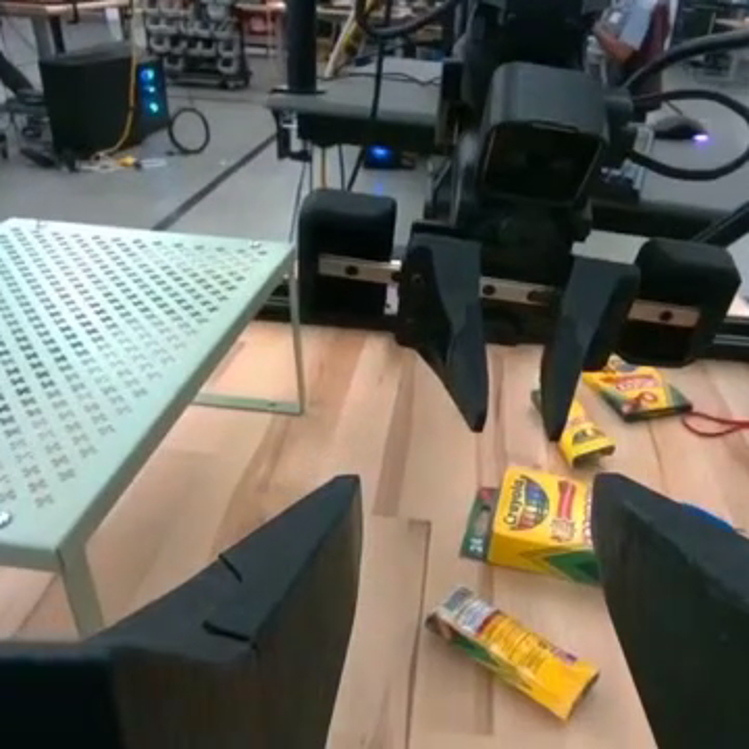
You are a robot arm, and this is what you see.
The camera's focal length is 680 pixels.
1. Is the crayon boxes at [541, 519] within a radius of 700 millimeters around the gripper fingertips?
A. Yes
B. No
A. Yes
